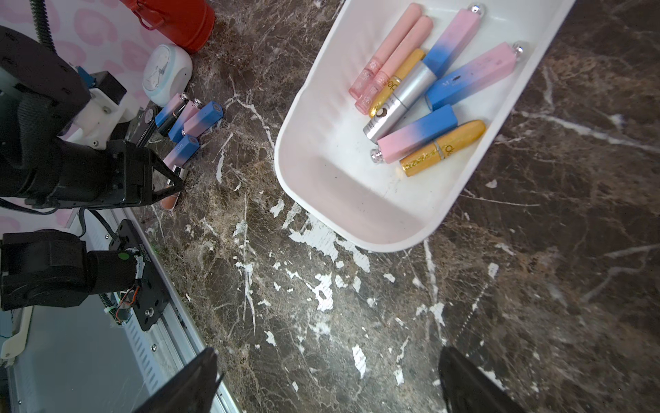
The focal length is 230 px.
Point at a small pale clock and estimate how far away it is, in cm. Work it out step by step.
Pixel: (168, 71)
Endpoints: (153, 101), (180, 47)
Apparent span = √((180 - 153)² + (101 - 47)²) = 60 px
Physical span ≈ 10.0 cm
Depth = focal length · physical span / apparent span = 230 · 10.0 / 60 = 38.3 cm
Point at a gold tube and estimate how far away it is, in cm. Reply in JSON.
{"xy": [468, 132], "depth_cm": 19.9}
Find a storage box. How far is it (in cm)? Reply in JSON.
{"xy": [383, 210], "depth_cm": 23.8}
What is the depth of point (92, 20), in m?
0.432
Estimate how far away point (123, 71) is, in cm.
49.6
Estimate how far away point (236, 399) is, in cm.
28.6
